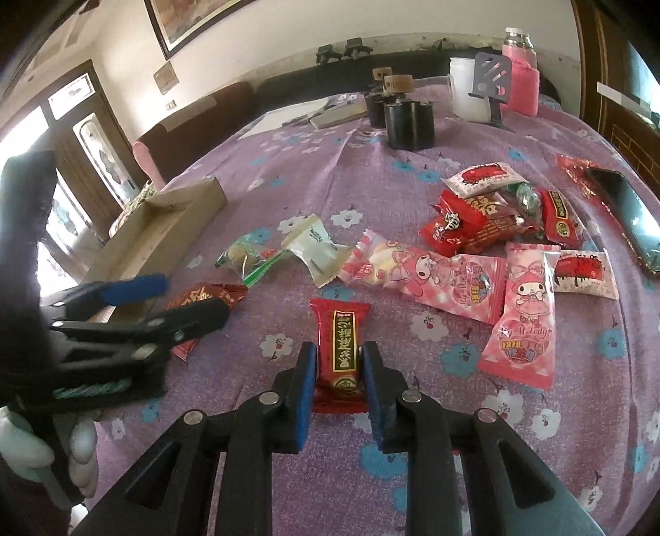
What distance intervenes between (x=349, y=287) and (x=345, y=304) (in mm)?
22

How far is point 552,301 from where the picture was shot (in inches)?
3.80

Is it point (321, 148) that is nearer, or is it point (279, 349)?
point (279, 349)

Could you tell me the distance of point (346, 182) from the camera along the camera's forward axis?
0.238 meters

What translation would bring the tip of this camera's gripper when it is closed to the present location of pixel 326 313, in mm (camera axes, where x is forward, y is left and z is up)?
(2, 6, 21)

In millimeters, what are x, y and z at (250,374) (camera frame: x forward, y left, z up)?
(137, 51, -54)

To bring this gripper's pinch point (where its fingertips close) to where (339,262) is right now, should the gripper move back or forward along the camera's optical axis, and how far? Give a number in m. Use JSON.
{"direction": "forward", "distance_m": 0.037}

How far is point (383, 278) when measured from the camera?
14.2cm

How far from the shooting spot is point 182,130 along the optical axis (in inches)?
41.27

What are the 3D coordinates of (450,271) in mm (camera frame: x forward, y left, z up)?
(131, -63, 7)

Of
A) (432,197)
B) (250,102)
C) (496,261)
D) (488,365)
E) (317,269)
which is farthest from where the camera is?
(250,102)

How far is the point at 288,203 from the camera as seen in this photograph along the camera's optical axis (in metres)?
0.242

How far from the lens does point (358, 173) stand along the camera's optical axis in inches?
9.61

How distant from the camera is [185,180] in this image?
15.87 inches

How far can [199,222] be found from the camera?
0.249 m

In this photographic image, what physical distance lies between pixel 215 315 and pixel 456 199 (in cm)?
15.6

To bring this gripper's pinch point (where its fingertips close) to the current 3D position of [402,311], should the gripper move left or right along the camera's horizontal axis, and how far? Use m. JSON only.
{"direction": "right", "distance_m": 0.036}

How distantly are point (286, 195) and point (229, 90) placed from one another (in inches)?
68.39

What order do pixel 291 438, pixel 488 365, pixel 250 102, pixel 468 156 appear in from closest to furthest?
pixel 291 438, pixel 488 365, pixel 468 156, pixel 250 102

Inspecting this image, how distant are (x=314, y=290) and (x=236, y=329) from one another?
6.0cm

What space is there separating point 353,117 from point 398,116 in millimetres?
198

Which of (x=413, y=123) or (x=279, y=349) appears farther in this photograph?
(x=413, y=123)

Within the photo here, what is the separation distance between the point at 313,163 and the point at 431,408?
0.952 feet

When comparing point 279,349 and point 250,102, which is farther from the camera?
point 250,102

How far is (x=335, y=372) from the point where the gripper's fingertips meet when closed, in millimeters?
25

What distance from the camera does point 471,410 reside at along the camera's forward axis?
0.097 metres

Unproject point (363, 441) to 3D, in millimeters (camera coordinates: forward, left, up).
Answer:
(102, -12, -74)
